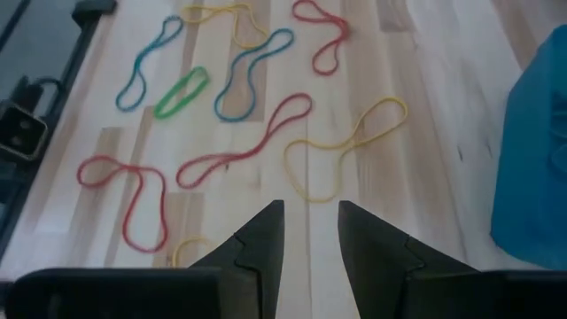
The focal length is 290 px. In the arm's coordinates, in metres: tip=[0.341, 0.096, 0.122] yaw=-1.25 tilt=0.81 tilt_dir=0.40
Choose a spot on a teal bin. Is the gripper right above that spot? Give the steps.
Teal bin: pixel (530, 198)
Where the gripper would land: (311, 258)
Gap right in the image ≈ 0.142 m
Gap up in the image ≈ 0.028 m
Image right, in the arm's axes = (cos(yaw), sin(yaw)) = (cos(-1.25), sin(-1.25)) = (0.315, -0.949)
Image up, in the arm's axes = (-sin(yaw), cos(yaw)) = (0.949, 0.315)
Move = gap right * image right + gap up * image up = 0.142 * (0.315, -0.949) + 0.028 * (0.949, 0.315) = (0.071, -0.126) m
Goal = tip + move = (0.341, 0.096) + (0.071, -0.126) = (0.412, -0.030) m
Length of the move = sqrt(0.071^2 + (-0.126)^2) = 0.145 m
Lined up (within 0.02 m)? 0.145 >= 0.02, so no
